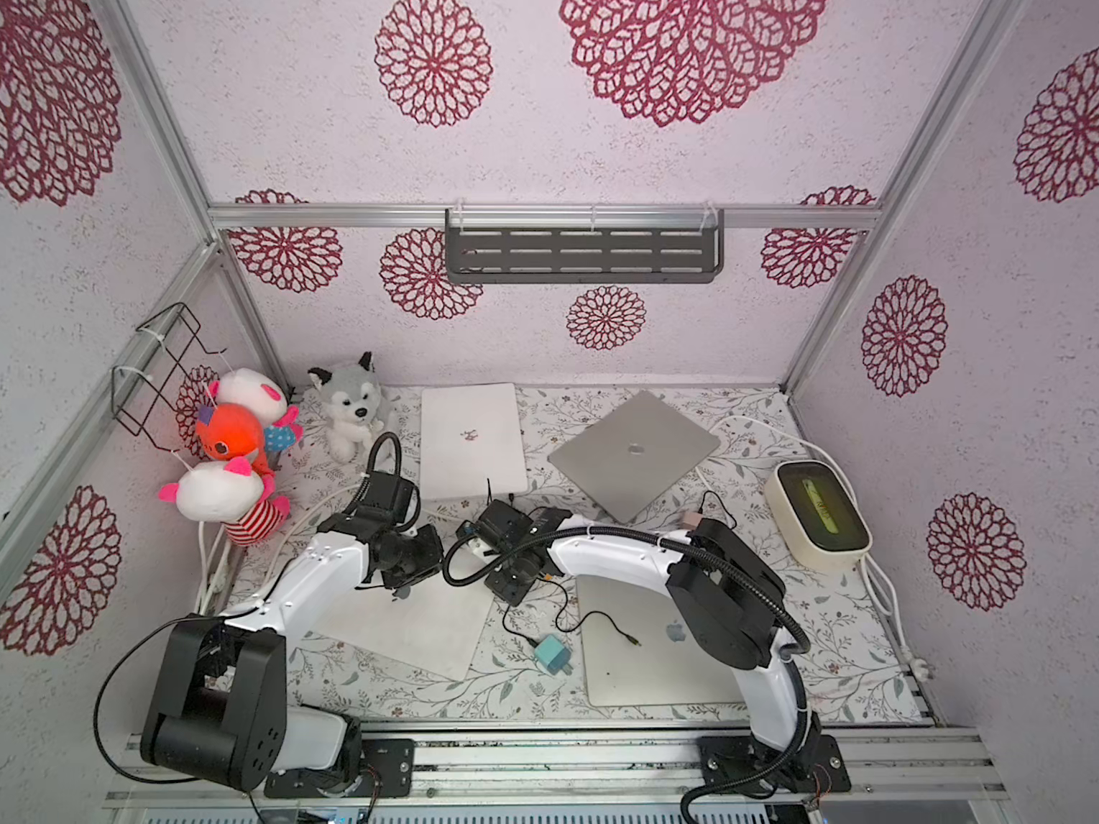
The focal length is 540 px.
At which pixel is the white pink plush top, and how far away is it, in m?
(251, 388), 0.952 m
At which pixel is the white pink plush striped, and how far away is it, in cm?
(234, 493), 82.1 cm
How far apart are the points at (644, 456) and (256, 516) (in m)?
0.74
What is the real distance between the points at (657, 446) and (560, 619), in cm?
42.8
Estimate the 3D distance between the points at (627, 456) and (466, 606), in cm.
45.4
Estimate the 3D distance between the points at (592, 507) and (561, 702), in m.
0.35
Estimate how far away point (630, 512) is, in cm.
101.8
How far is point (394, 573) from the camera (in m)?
0.76
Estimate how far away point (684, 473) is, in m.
1.07
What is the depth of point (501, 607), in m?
0.91
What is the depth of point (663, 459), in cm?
110.1
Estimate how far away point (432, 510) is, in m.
1.03
